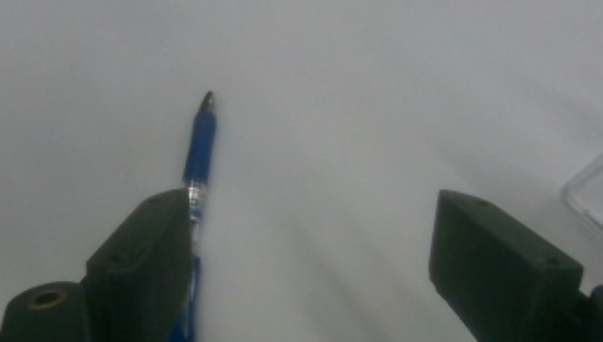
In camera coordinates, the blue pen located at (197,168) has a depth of 19.0 centimeters.
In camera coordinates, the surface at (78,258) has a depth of 17.9 centimeters.
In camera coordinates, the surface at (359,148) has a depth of 19.8 centimeters.
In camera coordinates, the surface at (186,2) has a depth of 25.7 centimeters.
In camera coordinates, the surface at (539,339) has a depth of 6.4 centimeters.
